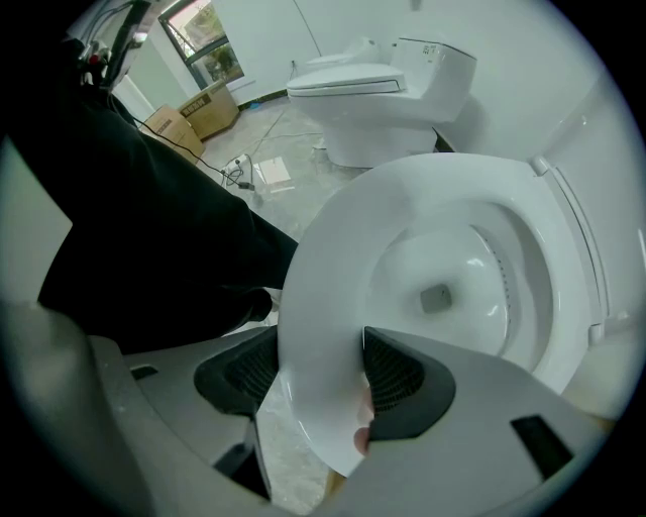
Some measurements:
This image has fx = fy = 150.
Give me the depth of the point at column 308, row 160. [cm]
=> 79.6 centimetres
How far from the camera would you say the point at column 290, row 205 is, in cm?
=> 69.1 centimetres
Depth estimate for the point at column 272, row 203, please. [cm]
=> 71.1 centimetres
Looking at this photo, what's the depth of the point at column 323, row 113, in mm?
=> 450 millimetres
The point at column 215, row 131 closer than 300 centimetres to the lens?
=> Yes
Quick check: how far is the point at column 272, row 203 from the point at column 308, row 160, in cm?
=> 34.9 centimetres
